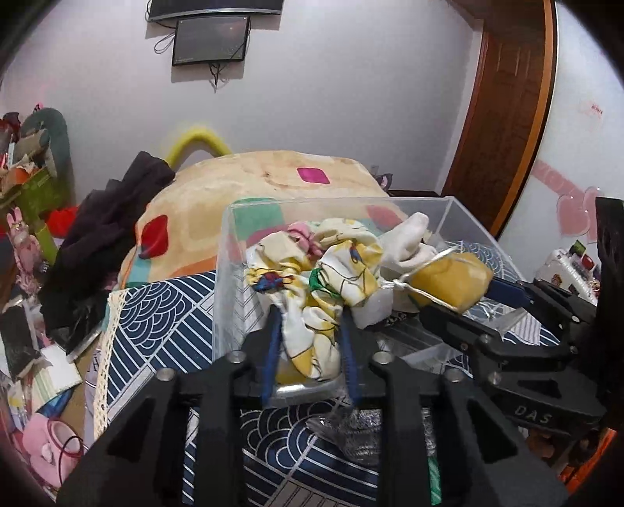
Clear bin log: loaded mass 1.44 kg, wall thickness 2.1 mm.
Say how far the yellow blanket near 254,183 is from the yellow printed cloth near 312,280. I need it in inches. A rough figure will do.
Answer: 19 in
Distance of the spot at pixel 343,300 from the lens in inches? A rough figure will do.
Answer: 4 in
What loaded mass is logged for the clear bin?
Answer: 1.44 kg
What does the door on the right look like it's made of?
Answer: Brown wood
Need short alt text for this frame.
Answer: Gripper view of fabric in a clear bin in a cluttered bedroom
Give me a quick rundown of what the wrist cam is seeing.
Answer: A clear bin holding bunched-up fabric sits on a navy and white patterned cloth, with black gripper parts in the foreground. Behind it are a peach-colored blanket, a pale wall with dark screens and a brown door. The left side is cluttered with dark fabric, a pink bunny figure and other odds and ends.
